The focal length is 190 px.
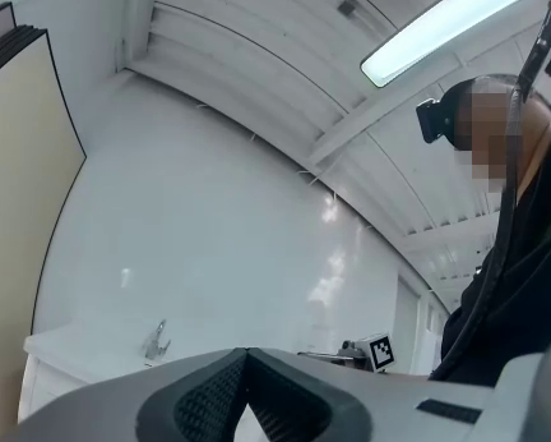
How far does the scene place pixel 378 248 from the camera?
2.564 metres

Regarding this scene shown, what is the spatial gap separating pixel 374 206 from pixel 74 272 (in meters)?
2.999

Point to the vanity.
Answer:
(47, 372)

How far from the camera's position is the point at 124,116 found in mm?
1243

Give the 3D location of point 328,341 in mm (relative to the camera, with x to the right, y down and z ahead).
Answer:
(384, 794, 1140)

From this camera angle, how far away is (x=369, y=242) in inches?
97.17

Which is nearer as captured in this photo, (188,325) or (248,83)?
(188,325)

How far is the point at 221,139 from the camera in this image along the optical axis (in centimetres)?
168.4

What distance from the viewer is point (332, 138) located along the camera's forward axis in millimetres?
1670

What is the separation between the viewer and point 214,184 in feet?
4.889

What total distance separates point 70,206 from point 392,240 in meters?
3.391

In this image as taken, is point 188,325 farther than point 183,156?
No

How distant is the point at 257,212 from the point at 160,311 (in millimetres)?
1052

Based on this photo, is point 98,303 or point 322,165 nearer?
point 98,303

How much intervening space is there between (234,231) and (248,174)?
22.31 inches

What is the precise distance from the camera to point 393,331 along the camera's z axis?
251.5 cm

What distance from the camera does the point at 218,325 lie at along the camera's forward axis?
112.9 centimetres

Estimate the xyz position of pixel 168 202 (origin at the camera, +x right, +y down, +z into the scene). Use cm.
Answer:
(-73.6, -15.2, 123.7)
